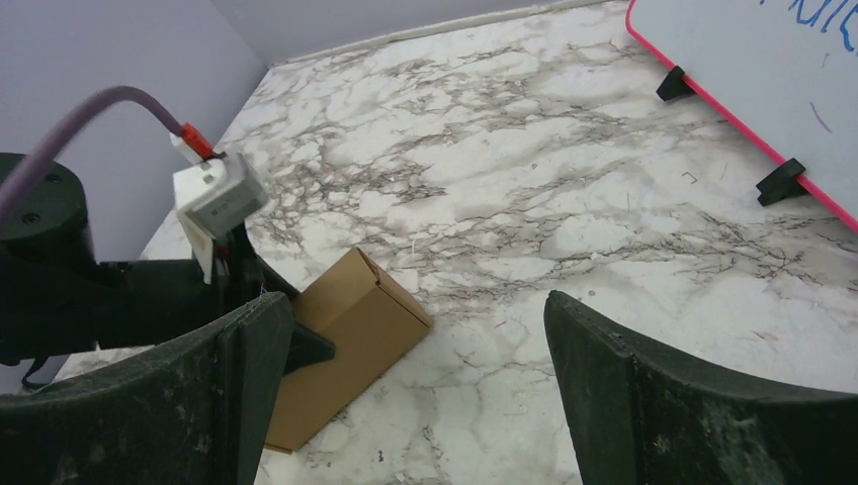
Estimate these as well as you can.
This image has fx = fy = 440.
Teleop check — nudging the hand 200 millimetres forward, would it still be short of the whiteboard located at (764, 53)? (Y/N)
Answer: Y
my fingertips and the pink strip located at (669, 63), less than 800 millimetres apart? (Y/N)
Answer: Y
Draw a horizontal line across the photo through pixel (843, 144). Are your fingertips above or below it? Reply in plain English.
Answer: The fingertips appear below pixel (843, 144) in the photo.
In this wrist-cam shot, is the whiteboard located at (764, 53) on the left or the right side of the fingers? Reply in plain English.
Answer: My answer: right.
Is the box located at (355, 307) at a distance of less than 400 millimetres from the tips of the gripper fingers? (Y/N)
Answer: Y
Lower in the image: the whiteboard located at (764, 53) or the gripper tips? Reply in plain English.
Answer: In the image, the gripper tips appear lower than the whiteboard located at (764, 53).
